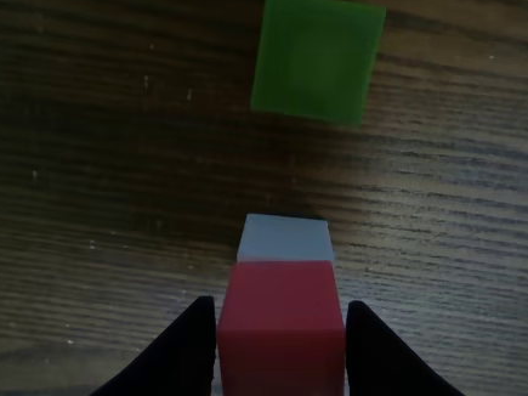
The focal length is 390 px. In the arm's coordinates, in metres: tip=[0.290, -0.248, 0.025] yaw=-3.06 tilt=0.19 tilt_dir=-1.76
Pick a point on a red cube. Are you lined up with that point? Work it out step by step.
Red cube: pixel (280, 322)
Spot straight below the gripper: (275, 324)
Error right in the picture ≈ 0.001 m
Error up in the picture ≈ 0.011 m
Picture right, in the arm's axes = (cos(yaw), sin(yaw)) = (cos(-3.06), sin(-3.06)) = (-0.997, -0.082)
Picture up, in the arm's axes = (-sin(yaw), cos(yaw)) = (0.082, -0.997)
Move = error right * picture right + error up * picture up = 0.001 * (-0.997, -0.082) + 0.011 * (0.082, -0.997) = (0.000, -0.011) m
Goal = tip + move = (0.290, -0.248) + (0.000, -0.011) = (0.290, -0.259) m
Length of the move = sqrt(0.000^2 + (-0.011)^2) = 0.011 m
Lined up (within 0.02 m)? 0.011 < 0.02, so yes
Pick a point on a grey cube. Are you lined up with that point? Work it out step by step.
Grey cube: pixel (284, 238)
Spot straight below the gripper: (275, 324)
Error right in the picture ≈ 0.002 m
Error up in the picture ≈ 0.014 m
Picture right, in the arm's axes = (cos(yaw), sin(yaw)) = (cos(-3.06), sin(-3.06)) = (-0.997, -0.082)
Picture up, in the arm's axes = (-sin(yaw), cos(yaw)) = (0.082, -0.997)
Move = error right * picture right + error up * picture up = 0.002 * (-0.997, -0.082) + 0.014 * (0.082, -0.997) = (-0.001, -0.014) m
Goal = tip + move = (0.290, -0.248) + (-0.001, -0.014) = (0.289, -0.262) m
Length of the move = sqrt((-0.001)^2 + (-0.014)^2) = 0.014 m
Lined up (within 0.02 m)? 0.014 < 0.02, so yes
